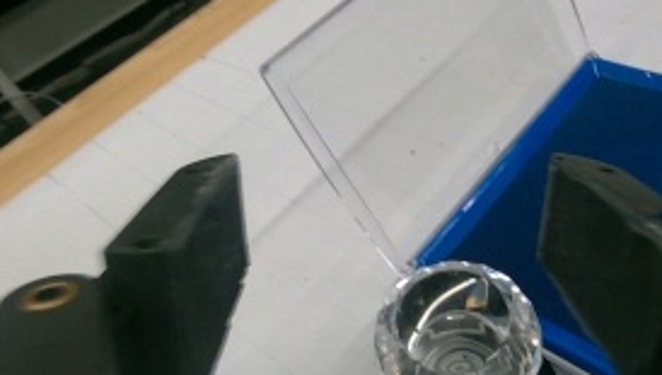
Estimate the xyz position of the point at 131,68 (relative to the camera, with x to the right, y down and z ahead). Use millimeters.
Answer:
(-151, -89, 419)

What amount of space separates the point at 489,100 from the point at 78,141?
27.1cm

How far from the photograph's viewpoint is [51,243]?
0.27m

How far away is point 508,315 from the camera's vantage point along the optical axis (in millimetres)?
103

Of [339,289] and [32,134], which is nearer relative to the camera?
[339,289]

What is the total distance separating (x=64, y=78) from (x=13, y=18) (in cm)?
21.3

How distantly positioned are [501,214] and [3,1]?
1.57 metres

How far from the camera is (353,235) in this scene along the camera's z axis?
0.22 meters

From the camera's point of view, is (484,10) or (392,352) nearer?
(392,352)

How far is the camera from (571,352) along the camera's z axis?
5.77 inches

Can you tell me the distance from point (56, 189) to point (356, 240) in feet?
0.60

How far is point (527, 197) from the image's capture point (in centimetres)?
18.9

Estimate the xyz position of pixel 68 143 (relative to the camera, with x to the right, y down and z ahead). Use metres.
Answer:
(-0.175, -0.028, 0.368)

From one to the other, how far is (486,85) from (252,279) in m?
0.14

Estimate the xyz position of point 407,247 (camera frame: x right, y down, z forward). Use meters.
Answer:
(0.030, 0.024, 0.204)

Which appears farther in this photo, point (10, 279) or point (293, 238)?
point (10, 279)

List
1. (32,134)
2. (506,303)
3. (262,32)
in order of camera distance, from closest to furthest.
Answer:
1. (506,303)
2. (262,32)
3. (32,134)

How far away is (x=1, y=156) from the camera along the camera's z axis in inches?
15.04

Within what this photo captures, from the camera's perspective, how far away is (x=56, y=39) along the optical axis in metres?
1.51

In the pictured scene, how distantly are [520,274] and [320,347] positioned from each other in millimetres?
76

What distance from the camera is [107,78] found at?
417 millimetres

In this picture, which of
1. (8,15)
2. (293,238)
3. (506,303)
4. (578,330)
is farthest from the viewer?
(8,15)

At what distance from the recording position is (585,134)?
203 mm
